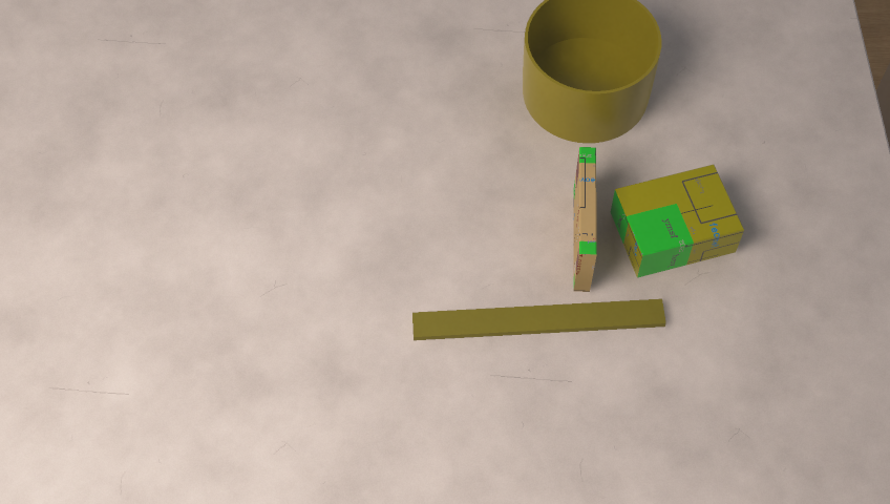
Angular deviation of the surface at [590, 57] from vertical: 90 degrees
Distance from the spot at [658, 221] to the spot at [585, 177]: 6 cm
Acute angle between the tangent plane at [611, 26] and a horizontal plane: 89 degrees
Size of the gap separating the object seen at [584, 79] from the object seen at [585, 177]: 4 cm
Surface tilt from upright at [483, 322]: 90 degrees
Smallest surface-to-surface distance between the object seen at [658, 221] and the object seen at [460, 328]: 2 cm
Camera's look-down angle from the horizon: 61 degrees
